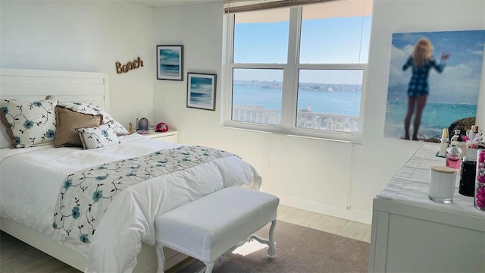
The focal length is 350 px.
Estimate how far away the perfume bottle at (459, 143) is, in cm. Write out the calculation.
Edge pixels: (455, 129), (463, 156)
True size ≈ 14.9 cm
Apparent size = √((463 - 455)² + (156 - 129)²) = 28 px
Distance from the camera = focal length × true size / apparent size = 350 × 14.9 / 28 = 186.2 cm
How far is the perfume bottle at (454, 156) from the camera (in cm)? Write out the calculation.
Edge pixels: (455, 146), (452, 168)
True size ≈ 10.1 cm
Apparent size = √((455 - 452)² + (168 - 146)²) = 22 px
Distance from the camera = focal length × true size / apparent size = 350 × 10.1 / 22 = 160.7 cm
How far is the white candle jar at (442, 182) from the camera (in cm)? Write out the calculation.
Edge pixels: (442, 166), (442, 203)
True size ≈ 13.0 cm
Apparent size = 203 - 166 = 37 px
Distance from the camera = focal length × true size / apparent size = 350 × 13.0 / 37 = 123.0 cm
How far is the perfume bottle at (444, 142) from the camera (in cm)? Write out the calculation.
Edge pixels: (446, 127), (442, 156)
True size ≈ 16.9 cm
Apparent size = √((446 - 442)² + (156 - 127)²) = 29 px
Distance from the camera = focal length × true size / apparent size = 350 × 16.9 / 29 = 204.0 cm
